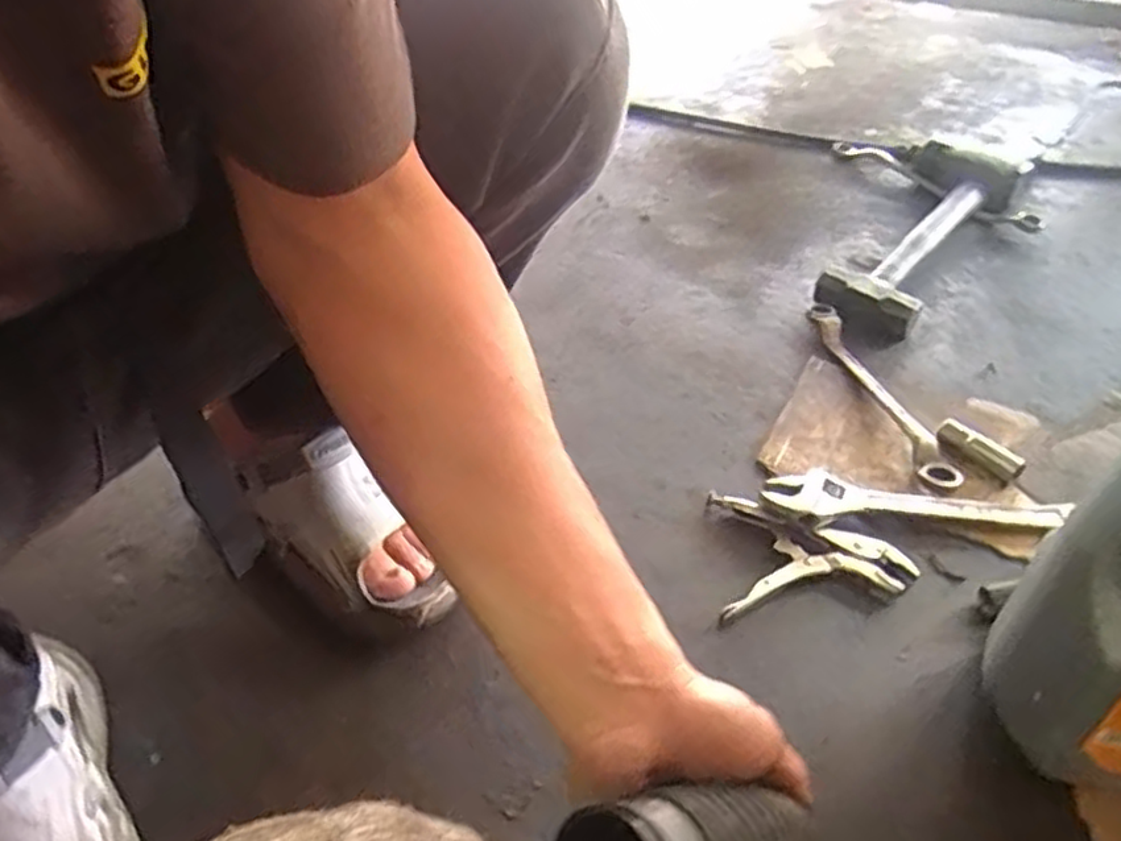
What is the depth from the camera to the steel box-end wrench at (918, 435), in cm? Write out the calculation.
Edges: (811, 305), (952, 491)
True size across the line of sight ≈ 24.0 cm
Apparent size = √((952 - 811)² + (491 - 305)²) = 233 px
Focal length ≈ 850 px
Distance = focal length × true size / apparent size = 850 × 24.0 / 233 = 87.6 cm
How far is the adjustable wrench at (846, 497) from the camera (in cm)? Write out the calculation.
Edges: (762, 485), (1056, 527)
True size across the line of sight ≈ 26.3 cm
Apparent size = √((1056 - 762)² + (527 - 485)²) = 297 px
Distance = focal length × true size / apparent size = 850 × 26.3 / 297 = 75.3 cm
